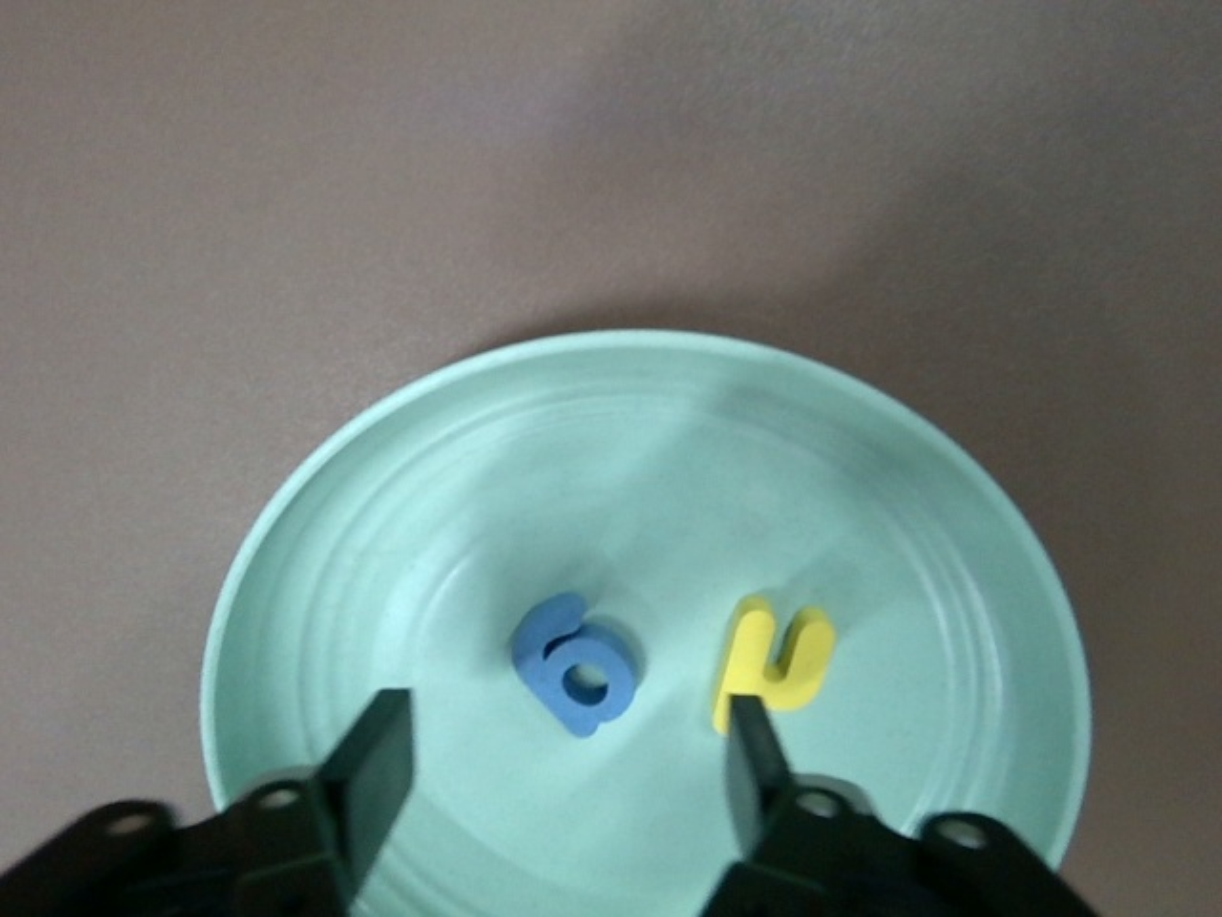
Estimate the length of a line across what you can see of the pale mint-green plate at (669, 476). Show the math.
True size ~ 18.1 cm
Edges: (214, 623), (1072, 623)
Size in the image = 1072 - 214 = 858 px
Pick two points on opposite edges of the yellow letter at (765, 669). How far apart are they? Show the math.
True size ~ 2.3 cm
Edges: (725, 660), (821, 683)
Size in the image = sqrt((821 - 725)**2 + (683 - 660)**2) = 99 px
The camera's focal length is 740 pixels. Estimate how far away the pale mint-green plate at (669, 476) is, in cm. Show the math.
Depth = focal length * true size / size in the image = 740 * 18.1 / 858 = 15.6 cm
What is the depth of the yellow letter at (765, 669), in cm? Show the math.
Depth = focal length * true size / size in the image = 740 * 2.3 / 99 = 17.2 cm
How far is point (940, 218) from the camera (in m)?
0.160
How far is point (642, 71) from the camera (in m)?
0.155
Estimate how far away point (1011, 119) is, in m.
0.155
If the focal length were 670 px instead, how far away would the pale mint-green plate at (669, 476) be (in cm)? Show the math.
Depth = focal length * true size / size in the image = 670 * 18.1 / 858 = 14.1 cm
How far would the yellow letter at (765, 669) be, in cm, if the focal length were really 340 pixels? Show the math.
Depth = focal length * true size / size in the image = 340 * 2.3 / 99 = 7.9 cm
